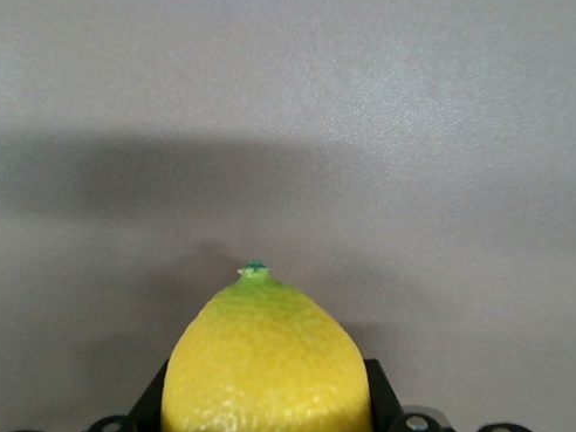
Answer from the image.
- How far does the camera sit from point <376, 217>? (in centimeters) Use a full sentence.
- Point <376, 217> sits 17.7 cm from the camera.
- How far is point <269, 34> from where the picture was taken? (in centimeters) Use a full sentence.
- The camera is separated from point <269, 34> by 16.5 cm.
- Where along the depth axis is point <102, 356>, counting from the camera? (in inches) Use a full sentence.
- Point <102, 356> is at a depth of 7.3 in.
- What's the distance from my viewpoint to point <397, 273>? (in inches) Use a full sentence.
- Point <397, 273> has a depth from the camera of 7.1 in.
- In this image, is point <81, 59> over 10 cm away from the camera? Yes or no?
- yes
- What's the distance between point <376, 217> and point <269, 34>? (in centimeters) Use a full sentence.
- The vector from point <376, 217> to point <269, 34> has a length of 7.9 cm.
